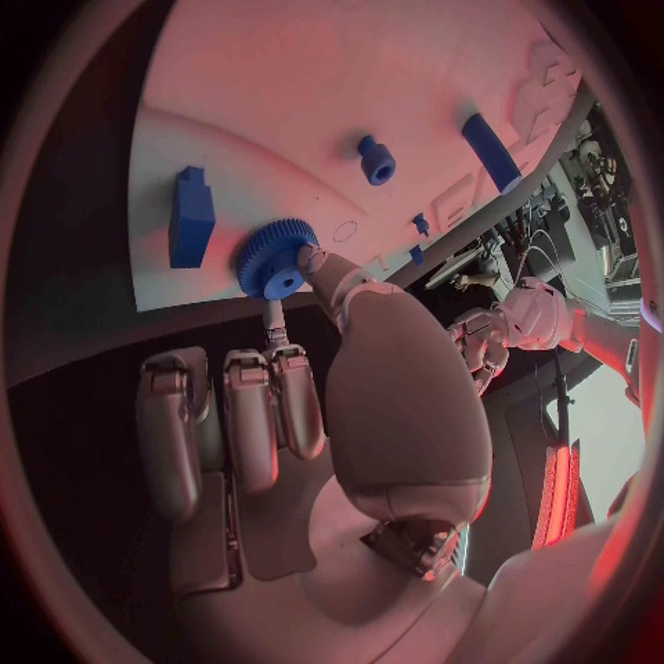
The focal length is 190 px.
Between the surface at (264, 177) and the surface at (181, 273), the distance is 69 mm.
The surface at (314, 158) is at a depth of 61 mm.
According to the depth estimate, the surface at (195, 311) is 132 mm from the camera.
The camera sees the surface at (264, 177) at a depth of 71 mm.
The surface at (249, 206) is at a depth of 81 mm.
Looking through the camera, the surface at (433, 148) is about 79 mm away.
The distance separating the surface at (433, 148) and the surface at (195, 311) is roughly 196 mm.
